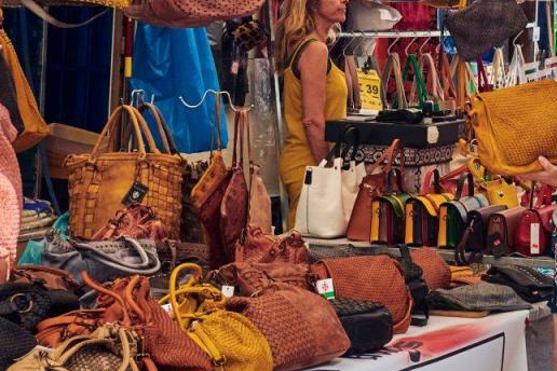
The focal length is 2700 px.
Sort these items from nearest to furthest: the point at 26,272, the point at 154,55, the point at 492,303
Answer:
1. the point at 26,272
2. the point at 492,303
3. the point at 154,55

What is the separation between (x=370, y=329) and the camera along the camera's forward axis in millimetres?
8666

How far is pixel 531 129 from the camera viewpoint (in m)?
9.01

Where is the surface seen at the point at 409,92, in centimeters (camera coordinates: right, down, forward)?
(85, -60, 1748)

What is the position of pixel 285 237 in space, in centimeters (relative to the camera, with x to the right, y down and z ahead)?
(2, 18, 953)

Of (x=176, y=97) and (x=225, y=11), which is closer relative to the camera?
(x=225, y=11)

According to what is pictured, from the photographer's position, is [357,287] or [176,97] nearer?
[357,287]

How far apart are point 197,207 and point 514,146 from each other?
5.22ft

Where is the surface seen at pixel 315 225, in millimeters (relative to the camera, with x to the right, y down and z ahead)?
(167, 181, 12111)

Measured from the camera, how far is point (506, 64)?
63.4ft

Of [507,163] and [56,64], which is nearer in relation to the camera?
[507,163]

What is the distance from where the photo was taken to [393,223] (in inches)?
464

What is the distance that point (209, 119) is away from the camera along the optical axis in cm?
1267

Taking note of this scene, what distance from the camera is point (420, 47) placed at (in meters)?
17.3

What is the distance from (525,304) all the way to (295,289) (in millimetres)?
2100

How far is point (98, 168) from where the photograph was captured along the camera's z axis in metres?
10.0

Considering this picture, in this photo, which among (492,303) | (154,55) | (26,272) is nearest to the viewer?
(26,272)

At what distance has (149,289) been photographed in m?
7.40

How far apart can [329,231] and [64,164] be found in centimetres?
136

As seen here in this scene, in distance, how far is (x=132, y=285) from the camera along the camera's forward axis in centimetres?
727

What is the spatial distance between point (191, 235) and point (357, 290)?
1421mm

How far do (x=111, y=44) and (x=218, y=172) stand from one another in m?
1.79

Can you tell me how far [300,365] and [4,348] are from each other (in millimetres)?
1433
